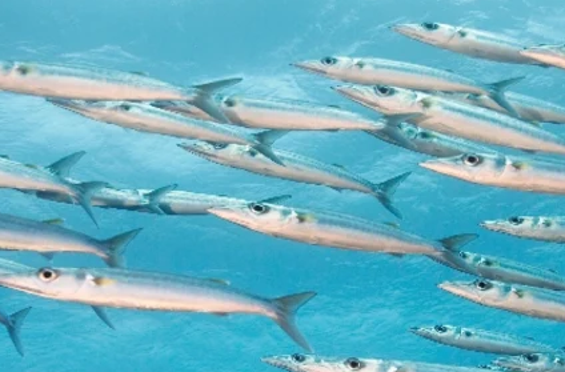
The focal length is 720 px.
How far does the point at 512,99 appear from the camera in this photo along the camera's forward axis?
22.8ft

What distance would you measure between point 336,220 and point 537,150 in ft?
6.61

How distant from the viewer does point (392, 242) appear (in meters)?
5.72

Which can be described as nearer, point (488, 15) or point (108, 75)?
point (108, 75)

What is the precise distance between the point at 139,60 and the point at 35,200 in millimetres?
7198

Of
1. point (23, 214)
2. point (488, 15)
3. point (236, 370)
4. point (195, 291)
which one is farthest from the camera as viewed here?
point (236, 370)

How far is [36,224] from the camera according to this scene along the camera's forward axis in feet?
20.1

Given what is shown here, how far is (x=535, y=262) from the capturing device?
81.8ft

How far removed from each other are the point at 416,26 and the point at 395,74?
0.45m

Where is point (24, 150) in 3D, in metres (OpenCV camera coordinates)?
(-6.77, -0.90, 20.09)

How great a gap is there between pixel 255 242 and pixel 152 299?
1991cm

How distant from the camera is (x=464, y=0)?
16208 mm

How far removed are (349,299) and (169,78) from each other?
527 inches

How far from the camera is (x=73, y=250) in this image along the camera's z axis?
6.08 m

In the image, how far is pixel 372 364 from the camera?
18.3 ft

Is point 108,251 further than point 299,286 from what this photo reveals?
No

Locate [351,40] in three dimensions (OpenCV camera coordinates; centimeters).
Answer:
(166, -342, 1742)

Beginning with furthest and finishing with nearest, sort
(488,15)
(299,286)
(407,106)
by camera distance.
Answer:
(299,286) > (488,15) > (407,106)

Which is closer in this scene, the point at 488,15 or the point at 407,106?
the point at 407,106

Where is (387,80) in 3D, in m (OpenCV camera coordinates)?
(0.94, -0.93, 6.49)

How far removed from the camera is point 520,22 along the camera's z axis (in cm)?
1670

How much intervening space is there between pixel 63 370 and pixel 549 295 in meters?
30.5

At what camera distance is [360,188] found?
6.56 m
